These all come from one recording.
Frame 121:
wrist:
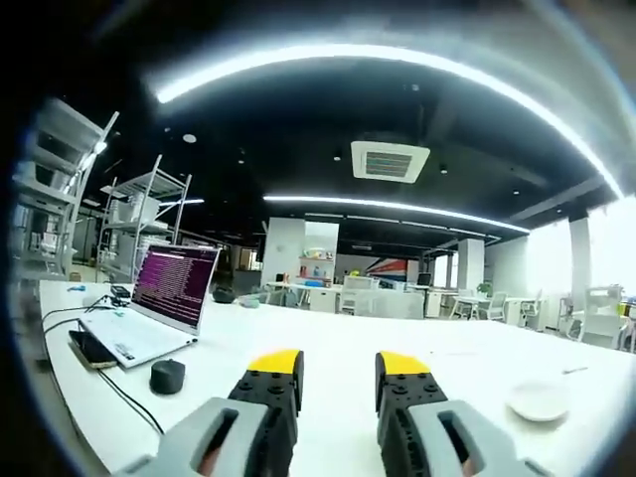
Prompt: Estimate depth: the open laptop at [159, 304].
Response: 0.44 m

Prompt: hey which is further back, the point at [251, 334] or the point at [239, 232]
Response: The point at [239, 232]

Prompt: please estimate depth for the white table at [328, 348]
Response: 0.57 m

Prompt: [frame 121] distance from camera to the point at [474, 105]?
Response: 1.31 m

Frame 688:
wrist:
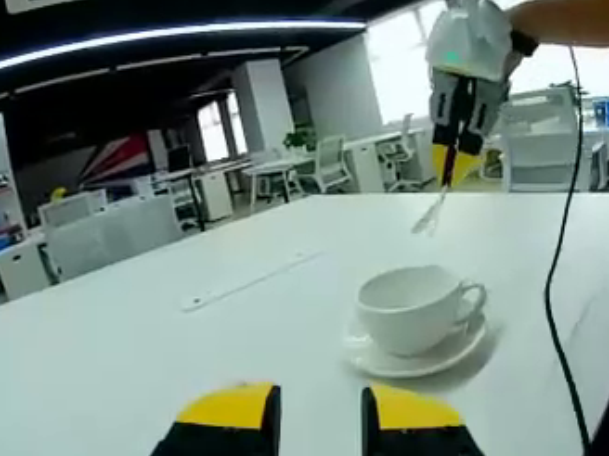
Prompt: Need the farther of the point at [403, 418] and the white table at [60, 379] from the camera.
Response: The white table at [60, 379]

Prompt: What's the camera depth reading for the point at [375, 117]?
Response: 5.44 m

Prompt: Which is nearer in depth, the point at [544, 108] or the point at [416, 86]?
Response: The point at [544, 108]

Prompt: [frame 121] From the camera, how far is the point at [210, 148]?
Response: 2.46 m

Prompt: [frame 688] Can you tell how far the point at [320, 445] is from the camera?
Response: 0.27 m

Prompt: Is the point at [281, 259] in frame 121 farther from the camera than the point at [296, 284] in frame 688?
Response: Yes

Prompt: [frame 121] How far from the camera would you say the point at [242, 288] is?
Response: 5.05 m

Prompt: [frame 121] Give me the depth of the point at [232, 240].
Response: 5.22 m

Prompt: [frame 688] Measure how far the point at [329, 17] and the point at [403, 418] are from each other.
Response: 5.50 m

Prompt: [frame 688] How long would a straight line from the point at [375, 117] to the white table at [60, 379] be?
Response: 5.49 m

